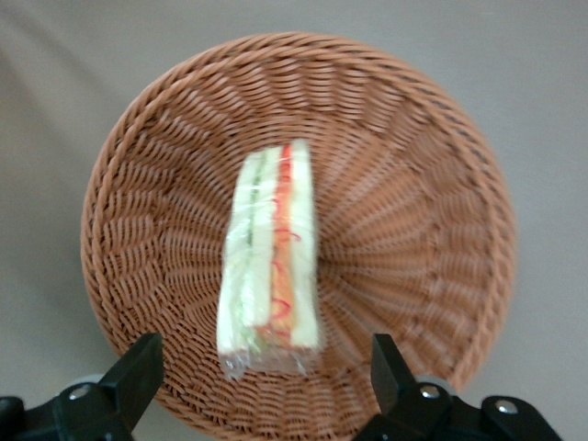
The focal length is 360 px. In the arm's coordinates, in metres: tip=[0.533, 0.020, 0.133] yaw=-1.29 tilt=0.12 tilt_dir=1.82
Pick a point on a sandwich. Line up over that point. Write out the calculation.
Sandwich: pixel (271, 262)
Where the gripper would land: (271, 335)
Offset right in the image ≈ -0.004 m
Offset up in the image ≈ 0.029 m
Image right, in the arm's axes = (cos(yaw), sin(yaw)) = (cos(-1.29), sin(-1.29)) = (0.277, -0.961)
Image up, in the arm's axes = (-sin(yaw), cos(yaw)) = (0.961, 0.277)
Move = offset right × image right + offset up × image up = -0.004 × (0.277, -0.961) + 0.029 × (0.961, 0.277) = (0.027, 0.012) m
New position = tip + move = (0.533, 0.020) + (0.027, 0.012) = (0.560, 0.032) m
Length of the move = √(0.027² + 0.012²) = 0.030 m
Lined up before the move (within 0.02 m)? 0.030 ≥ 0.02, so no
